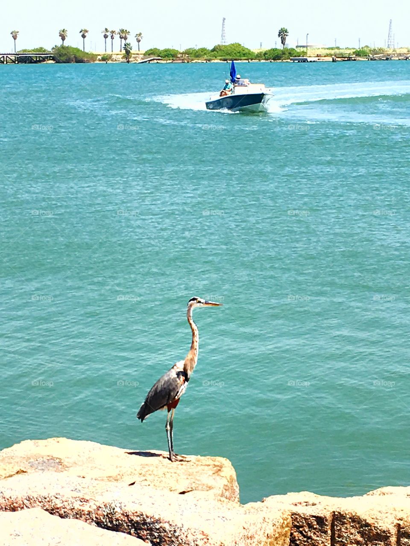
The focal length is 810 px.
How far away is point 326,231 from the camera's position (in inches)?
1211

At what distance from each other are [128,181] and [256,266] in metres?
16.5

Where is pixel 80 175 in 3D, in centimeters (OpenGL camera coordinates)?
(-662, 523, -4344)

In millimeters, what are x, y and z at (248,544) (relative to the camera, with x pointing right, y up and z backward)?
(366, -2301, -6883)

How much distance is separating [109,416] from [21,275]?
1006cm

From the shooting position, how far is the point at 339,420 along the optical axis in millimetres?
16562

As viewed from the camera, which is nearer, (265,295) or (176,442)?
(176,442)

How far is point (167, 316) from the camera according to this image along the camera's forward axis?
21672 millimetres

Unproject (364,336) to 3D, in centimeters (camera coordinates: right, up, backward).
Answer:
(397, -159, -2023)

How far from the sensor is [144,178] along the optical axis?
137 ft

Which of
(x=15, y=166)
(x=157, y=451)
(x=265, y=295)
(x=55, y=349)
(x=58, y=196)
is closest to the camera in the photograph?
(x=157, y=451)

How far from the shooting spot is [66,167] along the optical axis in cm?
4597

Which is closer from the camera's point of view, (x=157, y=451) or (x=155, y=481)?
(x=155, y=481)

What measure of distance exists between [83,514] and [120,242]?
73.3ft

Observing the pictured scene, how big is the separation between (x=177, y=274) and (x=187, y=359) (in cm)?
1381

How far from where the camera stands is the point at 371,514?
26.3 feet

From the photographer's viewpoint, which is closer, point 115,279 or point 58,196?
point 115,279

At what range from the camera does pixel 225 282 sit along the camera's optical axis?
2461 cm

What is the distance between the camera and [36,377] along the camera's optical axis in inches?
729

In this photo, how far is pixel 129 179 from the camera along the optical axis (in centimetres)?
4184

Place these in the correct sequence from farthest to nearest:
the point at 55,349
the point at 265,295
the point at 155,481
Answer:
the point at 265,295 → the point at 55,349 → the point at 155,481

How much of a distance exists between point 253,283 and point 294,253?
11.8ft

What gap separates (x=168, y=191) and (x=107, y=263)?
1195 cm
